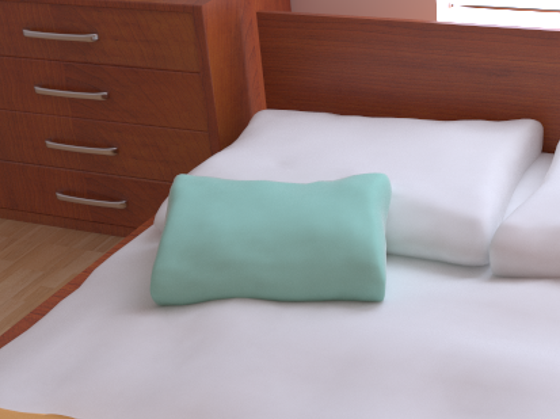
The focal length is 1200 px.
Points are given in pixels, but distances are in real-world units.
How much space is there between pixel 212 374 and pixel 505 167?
0.82m

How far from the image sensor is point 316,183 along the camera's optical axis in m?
2.23

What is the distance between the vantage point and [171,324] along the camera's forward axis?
2.03 metres

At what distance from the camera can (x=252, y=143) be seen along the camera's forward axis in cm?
253

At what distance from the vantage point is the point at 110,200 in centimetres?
306

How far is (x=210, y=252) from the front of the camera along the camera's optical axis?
2.08 meters

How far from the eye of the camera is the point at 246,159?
2450 mm

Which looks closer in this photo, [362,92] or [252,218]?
[252,218]

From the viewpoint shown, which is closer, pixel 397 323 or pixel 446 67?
pixel 397 323

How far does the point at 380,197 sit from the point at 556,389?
1.88ft

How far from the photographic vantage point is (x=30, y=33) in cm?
292

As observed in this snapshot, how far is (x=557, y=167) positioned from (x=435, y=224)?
0.29 meters

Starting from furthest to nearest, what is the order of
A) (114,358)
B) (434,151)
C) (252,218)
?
(434,151), (252,218), (114,358)

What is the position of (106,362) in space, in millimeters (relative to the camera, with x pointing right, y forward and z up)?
(-280, 1948, -248)

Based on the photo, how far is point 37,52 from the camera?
296 centimetres

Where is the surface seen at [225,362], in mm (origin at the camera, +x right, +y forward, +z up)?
(-86, 1909, -244)

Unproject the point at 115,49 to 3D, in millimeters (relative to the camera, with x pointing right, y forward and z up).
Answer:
(-380, 2849, 371)

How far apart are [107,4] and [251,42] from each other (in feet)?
1.14

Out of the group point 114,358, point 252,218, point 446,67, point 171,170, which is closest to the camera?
point 114,358

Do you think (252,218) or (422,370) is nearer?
(422,370)

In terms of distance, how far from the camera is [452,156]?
2391 mm

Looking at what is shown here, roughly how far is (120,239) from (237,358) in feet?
4.02

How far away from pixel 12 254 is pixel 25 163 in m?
0.25
